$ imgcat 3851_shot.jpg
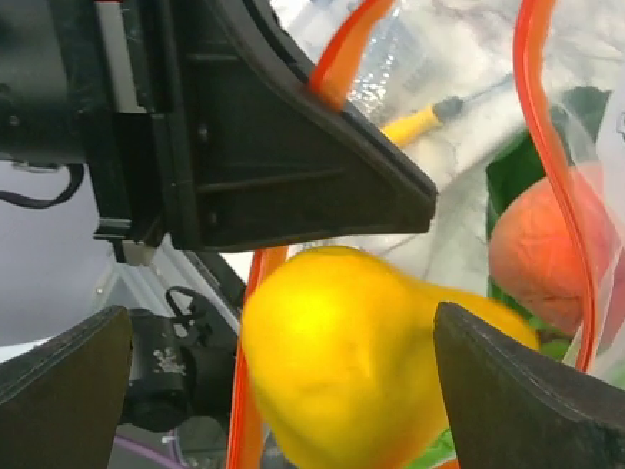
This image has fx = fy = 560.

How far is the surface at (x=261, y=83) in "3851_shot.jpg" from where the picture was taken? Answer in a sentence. It's roughly 0.163 m from the lens.
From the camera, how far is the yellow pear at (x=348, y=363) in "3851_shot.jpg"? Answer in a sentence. I'd say 0.147 m.
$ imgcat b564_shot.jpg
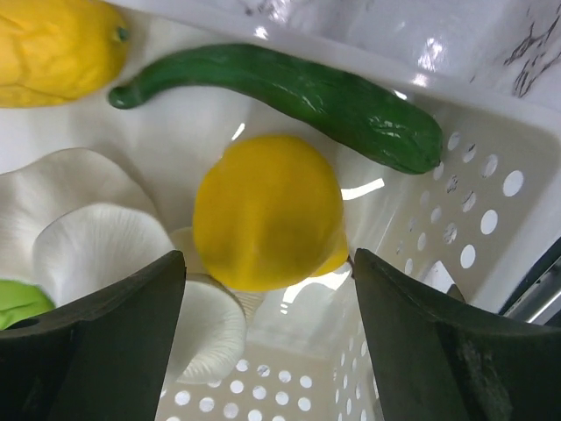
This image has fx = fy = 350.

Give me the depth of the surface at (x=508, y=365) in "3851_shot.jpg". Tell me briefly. About 0.098 m from the camera.
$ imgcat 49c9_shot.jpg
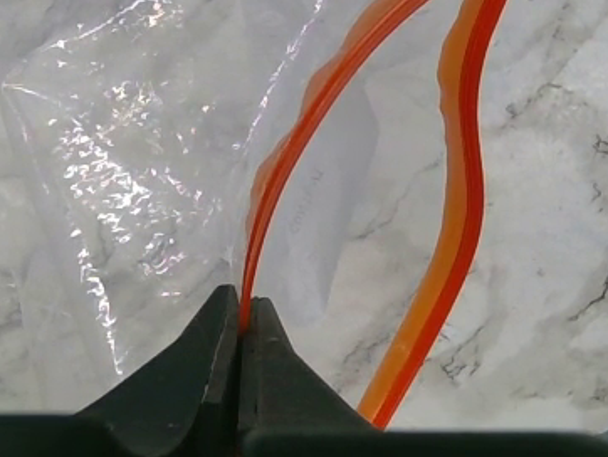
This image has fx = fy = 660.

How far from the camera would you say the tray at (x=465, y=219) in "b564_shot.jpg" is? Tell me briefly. 0.129 m or so.
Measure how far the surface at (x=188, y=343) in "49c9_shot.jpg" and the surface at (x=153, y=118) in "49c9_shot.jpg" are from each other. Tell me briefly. Around 0.190 m.
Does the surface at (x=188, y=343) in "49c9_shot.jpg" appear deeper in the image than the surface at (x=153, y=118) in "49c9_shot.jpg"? no
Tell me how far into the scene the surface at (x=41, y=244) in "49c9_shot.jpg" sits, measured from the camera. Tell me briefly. Roughly 0.290 m.
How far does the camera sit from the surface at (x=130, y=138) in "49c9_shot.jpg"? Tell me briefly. 0.281 m.
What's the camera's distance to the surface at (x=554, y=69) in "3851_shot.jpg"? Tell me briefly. 0.145 m from the camera.
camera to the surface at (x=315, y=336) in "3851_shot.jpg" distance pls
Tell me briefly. Roughly 0.150 m from the viewpoint.
